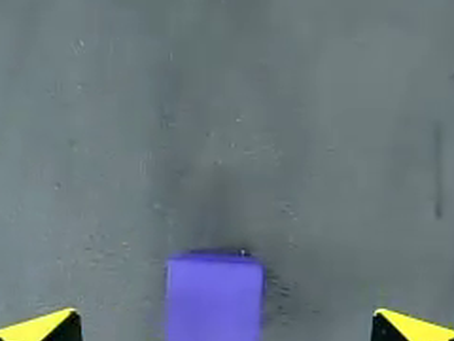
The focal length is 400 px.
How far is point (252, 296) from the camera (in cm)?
12.1
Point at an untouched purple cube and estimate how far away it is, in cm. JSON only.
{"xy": [214, 305], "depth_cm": 12.0}
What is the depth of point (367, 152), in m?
0.160
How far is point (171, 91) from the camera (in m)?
0.160
